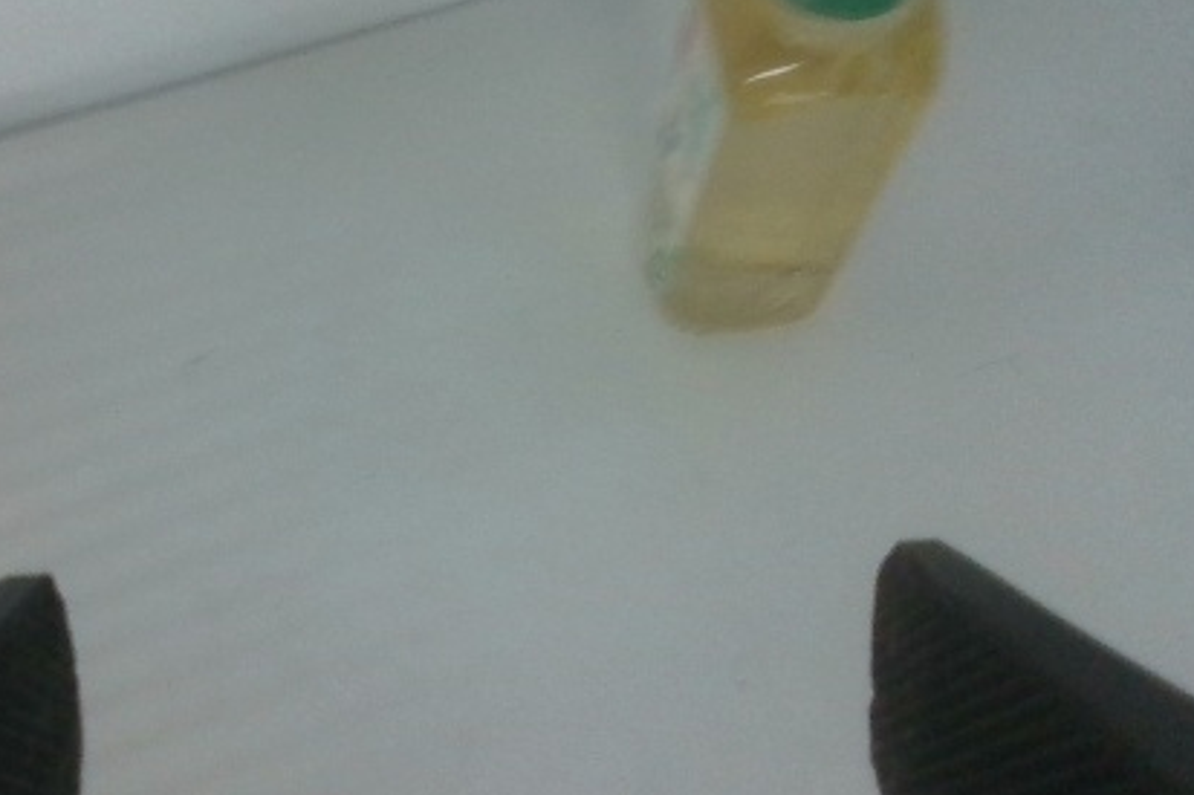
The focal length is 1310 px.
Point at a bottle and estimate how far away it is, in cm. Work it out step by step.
Pixel: (813, 39)
Edge pixels: (689, 26), (935, 88)
Size in pixels = sqrt((935 - 689)^2 + (88 - 26)^2) = 254 px
Actual size: about 6.5 cm
Depth = focal length * actual size / size in pixels = 1310 * 6.5 / 254 = 33.5 cm
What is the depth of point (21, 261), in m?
0.487
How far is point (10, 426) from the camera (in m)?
0.454
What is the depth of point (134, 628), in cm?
41.3
